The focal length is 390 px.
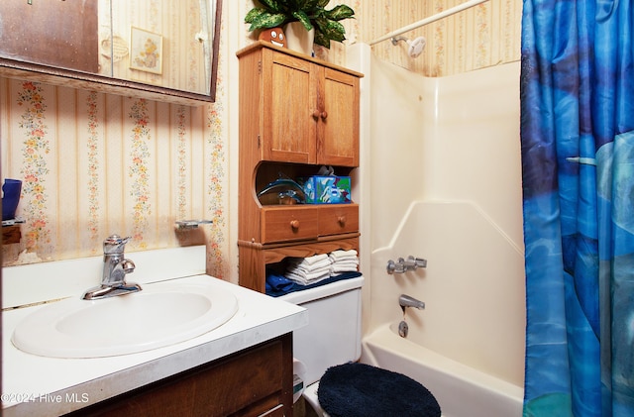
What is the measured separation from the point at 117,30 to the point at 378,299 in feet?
5.12

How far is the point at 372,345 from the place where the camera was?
1.81 m

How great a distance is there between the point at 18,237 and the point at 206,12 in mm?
851

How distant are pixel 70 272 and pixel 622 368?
1.62 metres

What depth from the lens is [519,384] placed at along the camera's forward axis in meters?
1.79

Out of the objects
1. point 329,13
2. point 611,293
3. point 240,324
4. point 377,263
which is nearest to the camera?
point 240,324

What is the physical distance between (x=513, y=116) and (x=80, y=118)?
1.90 metres

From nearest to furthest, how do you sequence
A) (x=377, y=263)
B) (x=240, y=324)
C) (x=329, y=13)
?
(x=240, y=324)
(x=329, y=13)
(x=377, y=263)

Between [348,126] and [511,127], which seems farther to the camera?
[511,127]

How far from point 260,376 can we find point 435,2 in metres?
2.45

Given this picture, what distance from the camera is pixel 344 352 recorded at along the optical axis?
155cm

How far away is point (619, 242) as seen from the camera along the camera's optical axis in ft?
3.91

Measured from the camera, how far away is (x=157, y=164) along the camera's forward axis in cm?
127

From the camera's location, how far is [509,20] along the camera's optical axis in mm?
2121

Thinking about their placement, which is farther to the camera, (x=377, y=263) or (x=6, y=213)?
(x=377, y=263)

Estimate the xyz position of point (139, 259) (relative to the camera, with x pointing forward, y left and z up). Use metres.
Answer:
(1.18, 0.53, -0.15)

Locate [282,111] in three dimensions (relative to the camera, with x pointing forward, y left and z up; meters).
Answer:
(1.40, 0.12, 0.35)

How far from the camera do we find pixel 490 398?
4.89ft

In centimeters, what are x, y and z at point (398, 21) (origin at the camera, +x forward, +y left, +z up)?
(229, -48, 109)

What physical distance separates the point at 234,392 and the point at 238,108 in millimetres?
991

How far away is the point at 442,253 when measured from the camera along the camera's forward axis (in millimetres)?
2152

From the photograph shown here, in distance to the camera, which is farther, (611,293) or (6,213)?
(611,293)

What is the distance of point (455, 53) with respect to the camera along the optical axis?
233 cm
